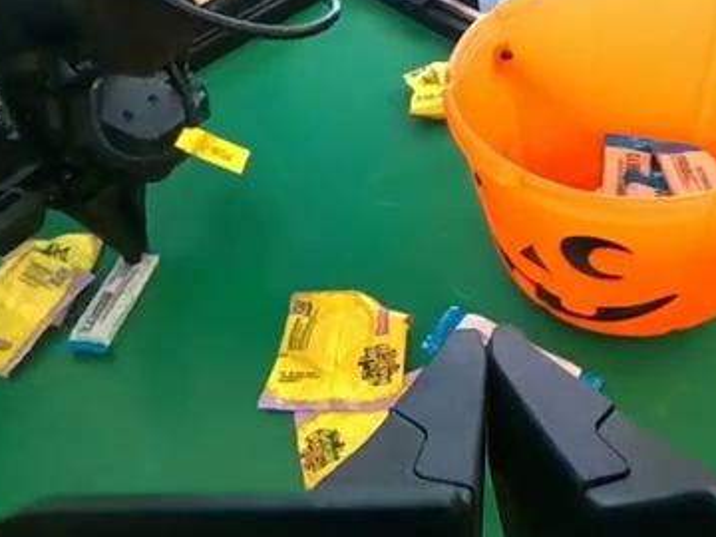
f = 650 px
What's the depth to pixel 313,456?
[A] 7 centimetres [B] 34 centimetres [C] 73 centimetres [D] 16 centimetres
B
how far away is pixel 64,472 from the camera in this shot
[A] 9 centimetres [B] 18 centimetres [C] 38 centimetres [D] 77 centimetres
C
Could you figure out which of pixel 452,92 and pixel 68,339 is farther away?
[A] pixel 68,339 [B] pixel 452,92
A
